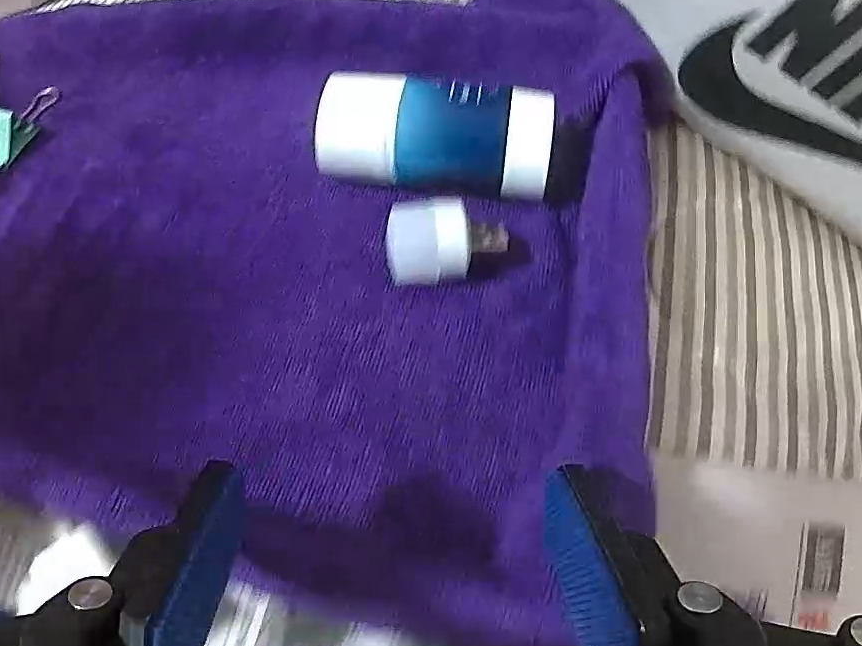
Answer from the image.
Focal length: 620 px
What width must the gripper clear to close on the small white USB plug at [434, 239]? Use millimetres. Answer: 24 millimetres.
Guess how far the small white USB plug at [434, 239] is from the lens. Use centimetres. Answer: 17.3 centimetres.
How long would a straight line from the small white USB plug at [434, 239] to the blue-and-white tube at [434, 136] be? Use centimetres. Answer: 3.5 centimetres.
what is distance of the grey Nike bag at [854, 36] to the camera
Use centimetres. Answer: 13.9 centimetres.
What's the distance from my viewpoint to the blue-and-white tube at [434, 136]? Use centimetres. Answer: 18.3 centimetres.
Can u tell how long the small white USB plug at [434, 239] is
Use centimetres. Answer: 3.7 centimetres.
